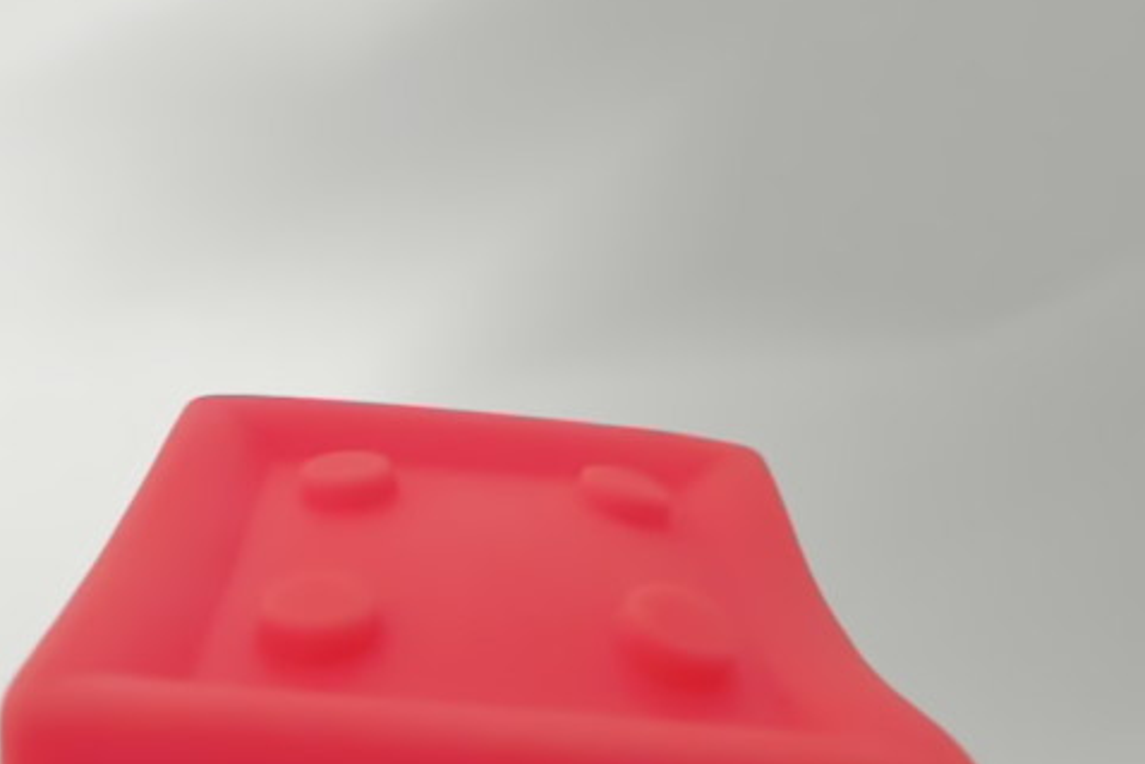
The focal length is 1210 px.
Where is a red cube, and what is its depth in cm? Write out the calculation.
Position in the image: (401, 683)
Opposite edges: (17, 678), (877, 678)
Apparent size = 877 - 17 = 860 px
Actual size ≈ 5.2 cm
Distance = focal length · actual size / apparent size = 1210 · 5.2 / 860 = 7.3 cm
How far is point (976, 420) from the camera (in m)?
0.22
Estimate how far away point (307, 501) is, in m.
0.09
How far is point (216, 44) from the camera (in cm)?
20.1
